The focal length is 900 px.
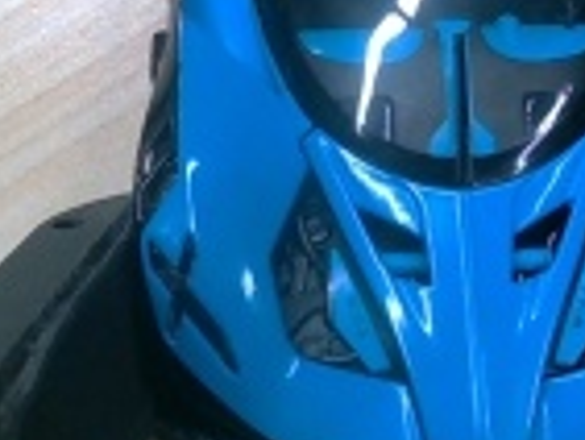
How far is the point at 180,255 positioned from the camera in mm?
81

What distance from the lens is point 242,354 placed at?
79mm

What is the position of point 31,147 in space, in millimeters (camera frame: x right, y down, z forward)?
(-35, -10, 126)

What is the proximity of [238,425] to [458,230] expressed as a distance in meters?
0.026

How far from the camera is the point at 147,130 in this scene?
3.47 inches

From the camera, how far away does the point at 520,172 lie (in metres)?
0.080

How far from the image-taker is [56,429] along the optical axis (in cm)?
7.1

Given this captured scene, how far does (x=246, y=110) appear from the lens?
3.34 inches

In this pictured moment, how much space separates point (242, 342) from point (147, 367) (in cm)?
1.3

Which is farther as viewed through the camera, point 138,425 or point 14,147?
point 14,147

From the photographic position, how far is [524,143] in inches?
3.19

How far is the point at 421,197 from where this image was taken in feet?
0.261

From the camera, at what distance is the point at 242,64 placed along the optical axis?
0.286 ft

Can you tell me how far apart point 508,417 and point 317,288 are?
0.78 inches

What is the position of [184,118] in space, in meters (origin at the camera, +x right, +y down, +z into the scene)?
(-0.010, -0.009, 0.085)

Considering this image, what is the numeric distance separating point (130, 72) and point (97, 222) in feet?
0.162

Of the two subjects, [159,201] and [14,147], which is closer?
[159,201]

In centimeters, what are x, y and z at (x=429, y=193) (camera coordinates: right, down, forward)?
(1.2, -0.2, 8.0)
